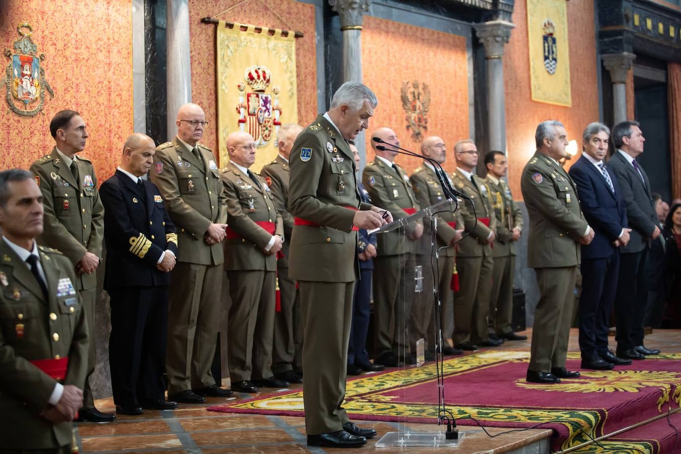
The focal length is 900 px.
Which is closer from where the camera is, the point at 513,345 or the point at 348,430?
the point at 348,430

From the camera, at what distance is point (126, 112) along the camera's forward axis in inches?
224

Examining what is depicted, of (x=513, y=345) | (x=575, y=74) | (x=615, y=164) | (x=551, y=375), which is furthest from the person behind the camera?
(x=575, y=74)

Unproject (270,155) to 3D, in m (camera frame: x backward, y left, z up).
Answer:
(-6.66, 0.52, 0.53)

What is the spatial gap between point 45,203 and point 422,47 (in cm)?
476

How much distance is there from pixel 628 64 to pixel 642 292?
17.1 feet

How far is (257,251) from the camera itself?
5.38 m

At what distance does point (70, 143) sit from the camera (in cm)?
452

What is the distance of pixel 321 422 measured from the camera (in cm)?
354

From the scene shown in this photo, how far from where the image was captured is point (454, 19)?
8672 mm

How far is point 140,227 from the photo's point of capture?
4750 millimetres

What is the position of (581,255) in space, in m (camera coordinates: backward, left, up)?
(-5.57, -1.49, -0.18)

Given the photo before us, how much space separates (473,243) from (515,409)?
3017mm

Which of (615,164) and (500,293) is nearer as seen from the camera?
(615,164)

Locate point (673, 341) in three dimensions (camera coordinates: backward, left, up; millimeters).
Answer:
(-7223, -2664, -914)

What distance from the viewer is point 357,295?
19.8ft

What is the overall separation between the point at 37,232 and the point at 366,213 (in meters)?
1.35

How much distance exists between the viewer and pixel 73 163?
4543 millimetres

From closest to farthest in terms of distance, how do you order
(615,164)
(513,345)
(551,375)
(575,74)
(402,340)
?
(402,340), (551,375), (615,164), (513,345), (575,74)

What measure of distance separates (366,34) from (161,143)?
254 cm

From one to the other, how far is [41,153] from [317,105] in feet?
8.31

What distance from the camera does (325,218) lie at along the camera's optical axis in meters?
3.45

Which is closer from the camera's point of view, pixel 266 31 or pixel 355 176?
pixel 355 176
